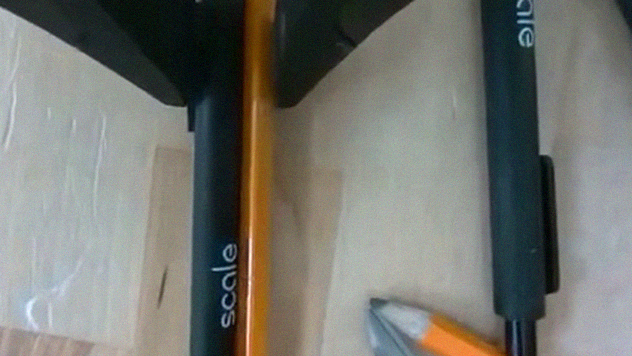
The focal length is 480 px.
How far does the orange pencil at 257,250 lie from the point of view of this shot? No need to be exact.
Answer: ~86 millimetres.
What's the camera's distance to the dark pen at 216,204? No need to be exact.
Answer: ~84 millimetres.
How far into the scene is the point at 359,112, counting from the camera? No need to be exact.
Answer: ~92 millimetres.
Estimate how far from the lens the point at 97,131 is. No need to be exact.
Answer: ~87 millimetres.
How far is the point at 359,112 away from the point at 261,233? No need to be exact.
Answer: ~29 millimetres.
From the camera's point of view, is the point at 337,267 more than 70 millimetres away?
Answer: Yep.
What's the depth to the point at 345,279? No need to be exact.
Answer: ~90 millimetres.
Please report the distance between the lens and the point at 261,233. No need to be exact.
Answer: ~87 millimetres.
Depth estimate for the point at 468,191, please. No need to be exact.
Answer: ~92 millimetres.
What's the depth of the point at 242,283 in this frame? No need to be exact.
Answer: ~86 millimetres.
